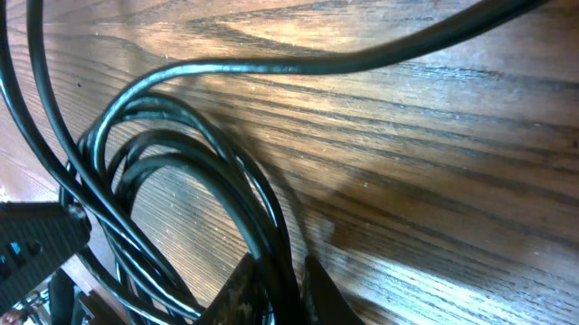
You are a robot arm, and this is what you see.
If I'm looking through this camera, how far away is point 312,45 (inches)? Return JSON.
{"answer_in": 3.1}
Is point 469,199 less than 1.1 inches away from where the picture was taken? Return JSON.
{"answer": false}
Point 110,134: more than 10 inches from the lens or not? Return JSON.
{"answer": false}
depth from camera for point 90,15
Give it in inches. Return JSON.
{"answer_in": 5.5}
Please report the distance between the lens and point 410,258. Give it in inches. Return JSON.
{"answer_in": 3.4}
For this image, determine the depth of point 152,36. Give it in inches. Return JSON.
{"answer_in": 4.6}
